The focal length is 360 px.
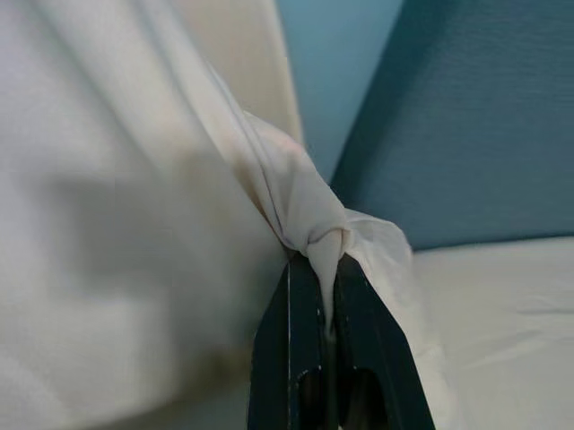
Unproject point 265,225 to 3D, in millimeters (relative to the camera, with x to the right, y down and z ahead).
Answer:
(-6, 4, 103)

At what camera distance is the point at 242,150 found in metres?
0.10

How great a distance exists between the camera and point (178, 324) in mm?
87

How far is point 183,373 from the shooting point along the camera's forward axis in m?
0.09

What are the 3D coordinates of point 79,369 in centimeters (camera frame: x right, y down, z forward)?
(-4.5, 3.5, 7.9)

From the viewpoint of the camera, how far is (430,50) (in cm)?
32.7

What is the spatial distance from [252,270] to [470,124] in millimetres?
370

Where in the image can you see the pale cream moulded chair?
(242, 63)

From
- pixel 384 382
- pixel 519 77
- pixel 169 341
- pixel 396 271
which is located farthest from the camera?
pixel 519 77

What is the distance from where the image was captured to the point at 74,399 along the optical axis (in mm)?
79

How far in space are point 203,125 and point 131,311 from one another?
52 mm

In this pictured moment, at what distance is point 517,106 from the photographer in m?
0.37

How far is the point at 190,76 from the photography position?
0.10m

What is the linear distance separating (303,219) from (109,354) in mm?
55

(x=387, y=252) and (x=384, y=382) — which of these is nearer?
(x=384, y=382)

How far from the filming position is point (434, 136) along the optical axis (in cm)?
39.5

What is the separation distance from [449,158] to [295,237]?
0.38 m

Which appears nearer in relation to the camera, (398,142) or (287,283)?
(287,283)
